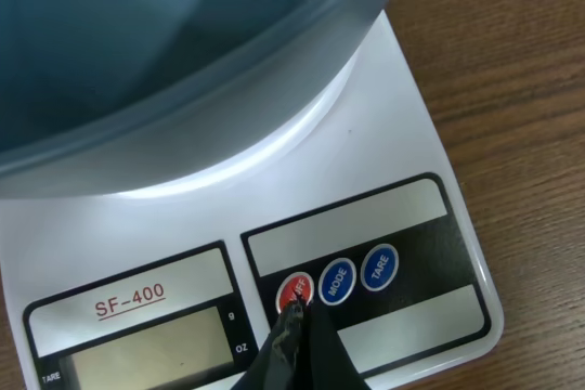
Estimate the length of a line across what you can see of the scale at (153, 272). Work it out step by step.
Physical size ≈ 15.5 cm
Edge pixels: (21, 361), (452, 175)
Apparent size = √((452 - 21)² + (361 - 175)²) = 469 px
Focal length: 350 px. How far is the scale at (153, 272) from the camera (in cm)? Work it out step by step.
Distance = focal length · physical size / apparent size = 350 · 15.5 / 469 = 11.6 cm
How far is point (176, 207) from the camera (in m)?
0.118
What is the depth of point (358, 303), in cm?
11.5
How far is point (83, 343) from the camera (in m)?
0.114
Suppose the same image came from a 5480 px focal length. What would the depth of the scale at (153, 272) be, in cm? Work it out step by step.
Distance = focal length · physical size / apparent size = 5480 · 15.5 / 469 = 181.1 cm
